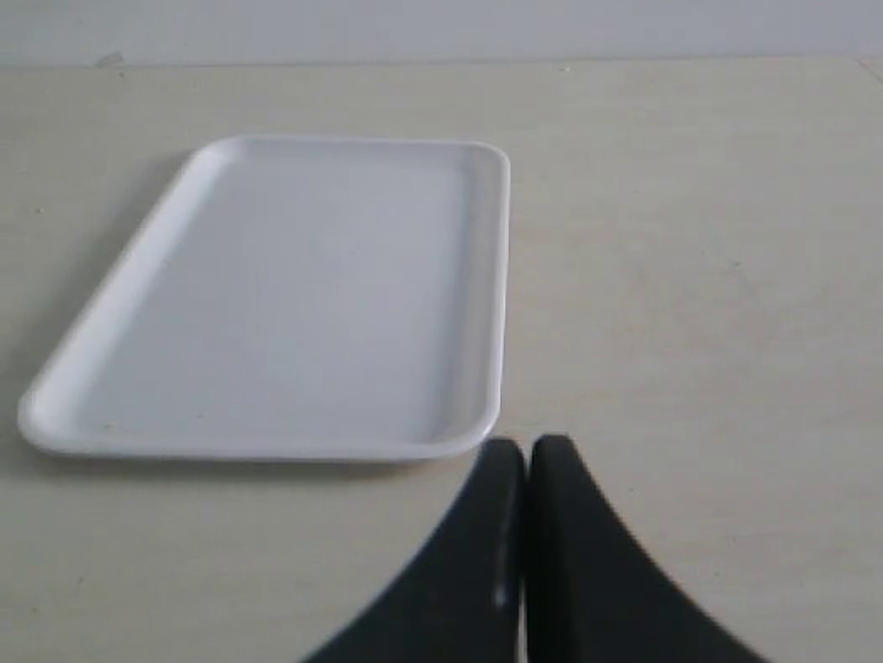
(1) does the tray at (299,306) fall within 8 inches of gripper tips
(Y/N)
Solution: N
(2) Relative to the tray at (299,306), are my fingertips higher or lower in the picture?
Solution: lower
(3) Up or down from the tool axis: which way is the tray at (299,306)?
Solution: down
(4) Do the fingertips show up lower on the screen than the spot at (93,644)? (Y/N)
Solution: N
